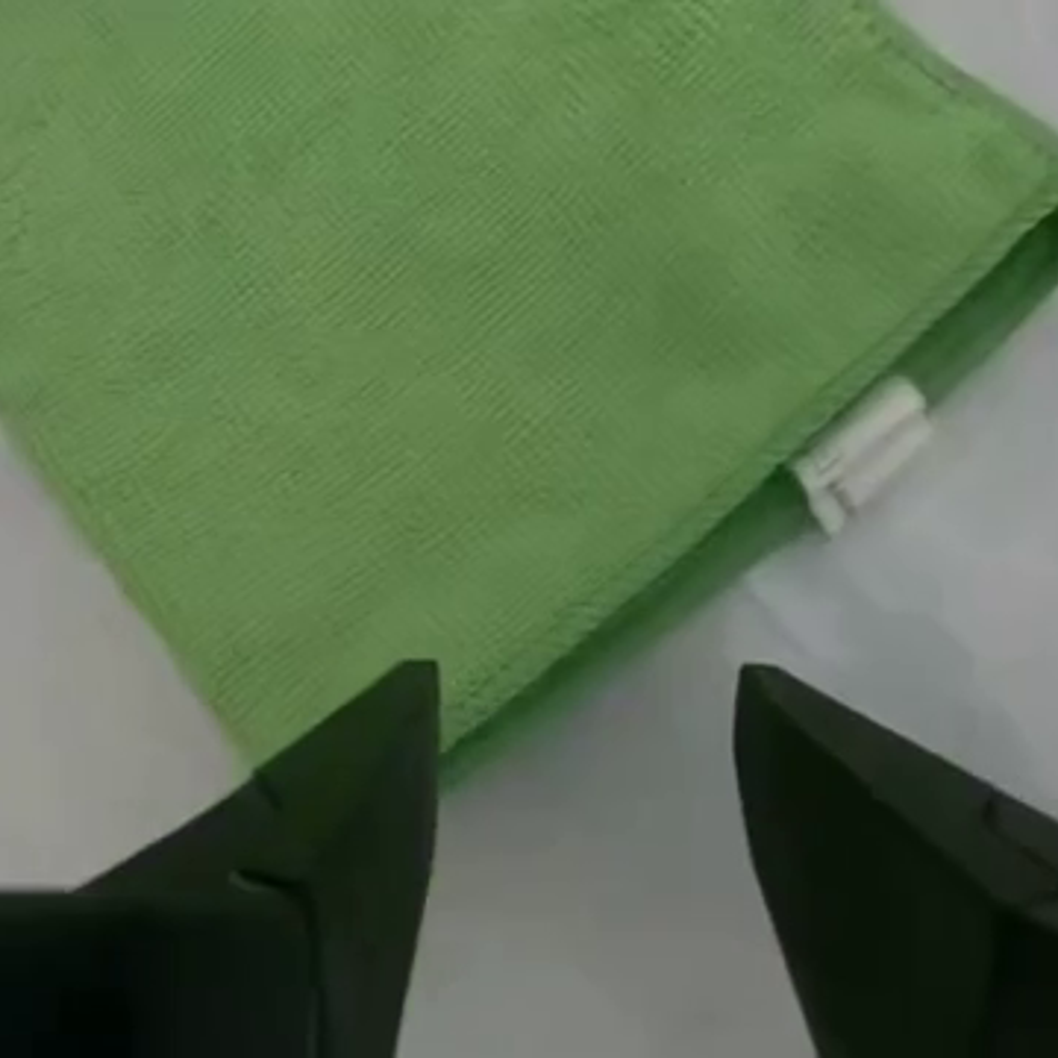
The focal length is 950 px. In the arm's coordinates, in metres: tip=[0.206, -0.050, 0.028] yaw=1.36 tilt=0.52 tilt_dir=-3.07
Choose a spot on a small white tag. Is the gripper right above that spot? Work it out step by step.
Small white tag: at (865, 454)
Spot straight below the gripper: (613, 685)
Error right in the picture: about 0.039 m
Error up in the picture: about 0.035 m
Picture right, in the arm's axes = (cos(yaw), sin(yaw)) = (cos(1.36), sin(1.36)) = (0.209, 0.978)
Picture up, in the arm's axes = (-sin(yaw), cos(yaw)) = (-0.978, 0.209)
Move = error right * picture right + error up * picture up = 0.039 * (0.209, 0.978) + 0.035 * (-0.978, 0.209) = (-0.026, 0.045) m
Goal = tip + move = (0.206, -0.050) + (-0.026, 0.045) = (0.180, -0.005) m
Length of the move = sqrt((-0.026)^2 + 0.045^2) = 0.052 m
Lined up (within 0.02 m)? 0.052 >= 0.02, so no
